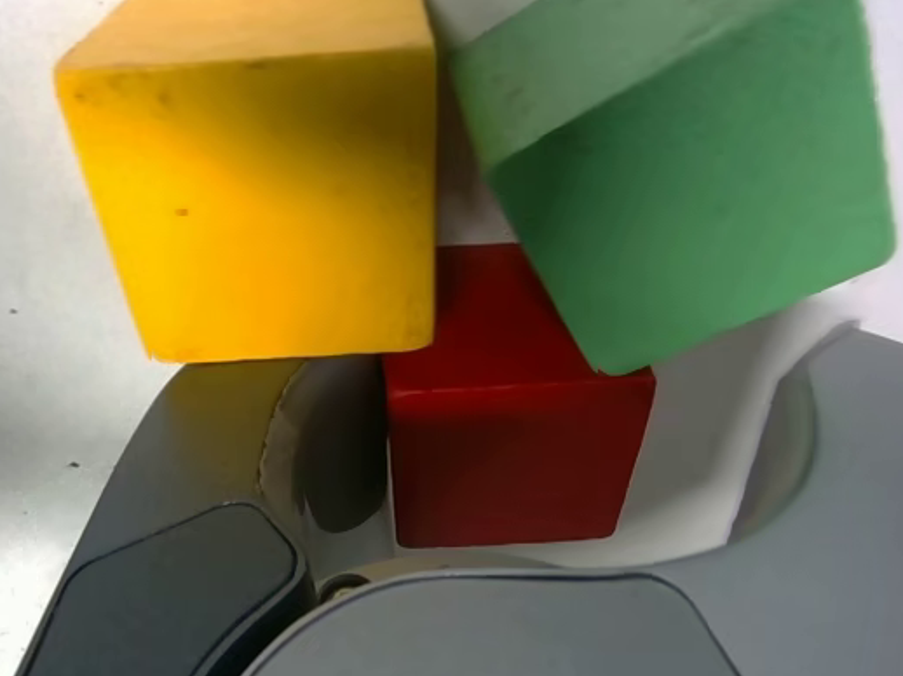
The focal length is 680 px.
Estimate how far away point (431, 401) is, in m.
0.098
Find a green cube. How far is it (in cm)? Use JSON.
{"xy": [680, 138], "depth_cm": 7.6}
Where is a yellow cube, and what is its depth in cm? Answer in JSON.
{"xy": [260, 168], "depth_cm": 7.8}
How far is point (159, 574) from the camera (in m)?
0.069
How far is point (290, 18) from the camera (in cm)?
8.1
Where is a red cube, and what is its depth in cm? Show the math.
Location: (515, 410)
Edge pixels: (387, 400), (653, 386)
Apparent size = sqrt((653 - 387)**2 + (400 - 386)**2) = 266 px
Physical size ~ 3.8 cm
Depth = focal length * physical size / apparent size = 680 * 3.8 / 266 = 9.7 cm
